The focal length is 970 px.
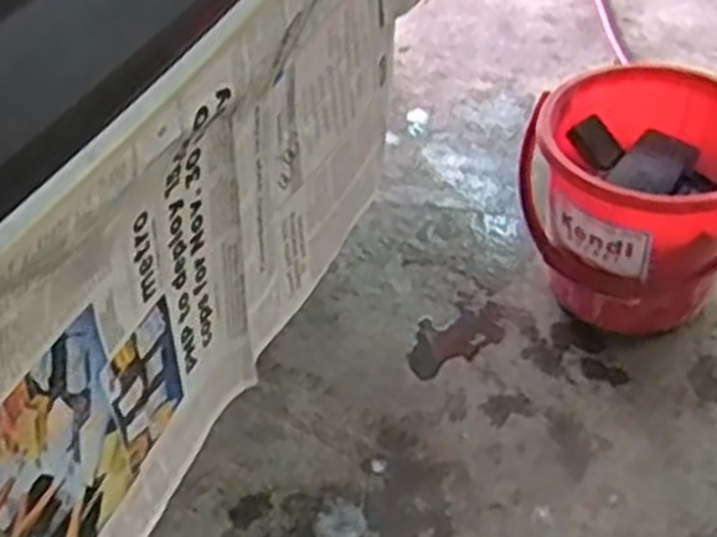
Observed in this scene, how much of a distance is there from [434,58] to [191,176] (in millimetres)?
1118

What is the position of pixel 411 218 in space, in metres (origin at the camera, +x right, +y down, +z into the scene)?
(0.070, -0.065, 1.288)

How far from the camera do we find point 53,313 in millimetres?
441

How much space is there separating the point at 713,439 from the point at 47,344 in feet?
2.482

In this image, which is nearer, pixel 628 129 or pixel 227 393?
pixel 227 393

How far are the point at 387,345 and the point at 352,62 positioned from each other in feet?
1.549

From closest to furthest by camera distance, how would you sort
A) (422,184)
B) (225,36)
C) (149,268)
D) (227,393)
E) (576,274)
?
(225,36)
(149,268)
(227,393)
(576,274)
(422,184)

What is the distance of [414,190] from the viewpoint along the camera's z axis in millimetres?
1322

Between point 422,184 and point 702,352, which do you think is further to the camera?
point 422,184

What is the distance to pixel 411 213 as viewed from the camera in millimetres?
1294

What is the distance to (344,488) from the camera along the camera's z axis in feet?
3.216

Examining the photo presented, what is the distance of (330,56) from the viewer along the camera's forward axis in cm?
68.2

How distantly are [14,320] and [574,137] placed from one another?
811mm

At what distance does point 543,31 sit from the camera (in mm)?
1628

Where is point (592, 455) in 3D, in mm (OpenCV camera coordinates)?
(242, 194, 993)

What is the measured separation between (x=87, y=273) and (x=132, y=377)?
99mm

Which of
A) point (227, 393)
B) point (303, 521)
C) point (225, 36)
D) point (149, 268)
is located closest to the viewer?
point (225, 36)

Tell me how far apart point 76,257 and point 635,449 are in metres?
0.725

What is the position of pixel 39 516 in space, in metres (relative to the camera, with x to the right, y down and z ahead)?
(-0.158, 0.123, 0.480)

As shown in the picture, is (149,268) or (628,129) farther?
(628,129)

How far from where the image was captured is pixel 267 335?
73.0 cm

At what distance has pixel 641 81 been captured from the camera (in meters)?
1.107

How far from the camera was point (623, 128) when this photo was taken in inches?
45.00
